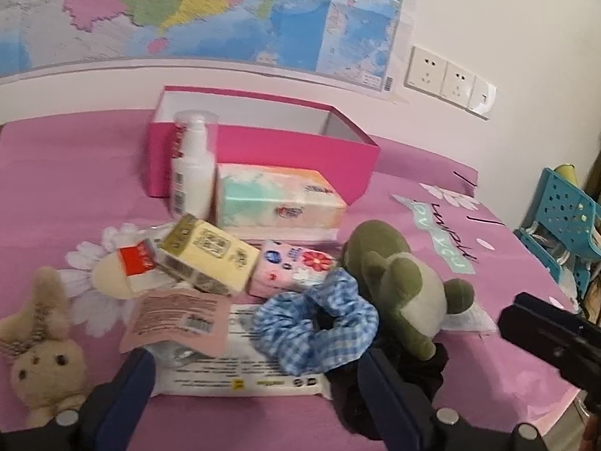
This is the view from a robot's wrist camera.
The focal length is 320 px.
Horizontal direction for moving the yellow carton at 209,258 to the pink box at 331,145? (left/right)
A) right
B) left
A
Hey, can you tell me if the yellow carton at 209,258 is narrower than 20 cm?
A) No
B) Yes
B
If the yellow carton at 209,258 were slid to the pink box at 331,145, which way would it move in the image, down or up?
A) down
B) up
B
